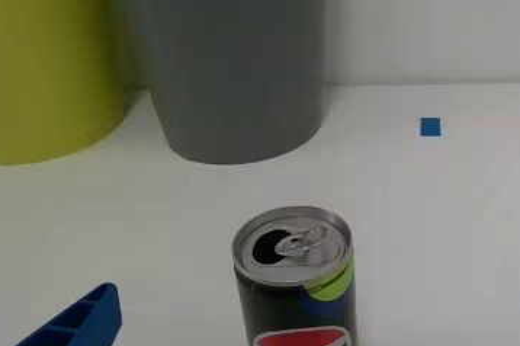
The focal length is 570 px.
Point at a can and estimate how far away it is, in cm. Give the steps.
Location: (298, 326)
Opposite edges: (244, 327), (355, 321)
Size in the image = √((355 - 244)² + (327 - 321)²) = 111 px
Physical size ≈ 4.9 cm
Distance = focal length × physical size / size in the image = 570 × 4.9 / 111 = 25.2 cm
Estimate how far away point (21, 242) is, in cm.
42.7
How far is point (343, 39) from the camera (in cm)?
63.4
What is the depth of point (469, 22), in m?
0.611
